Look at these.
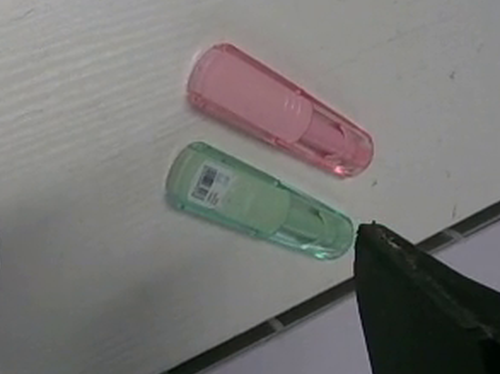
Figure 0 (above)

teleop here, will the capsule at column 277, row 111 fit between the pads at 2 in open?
Yes
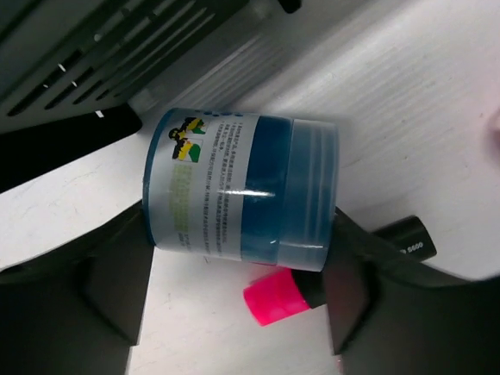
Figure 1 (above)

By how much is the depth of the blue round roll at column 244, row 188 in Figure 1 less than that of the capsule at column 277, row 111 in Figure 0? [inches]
5.7 in
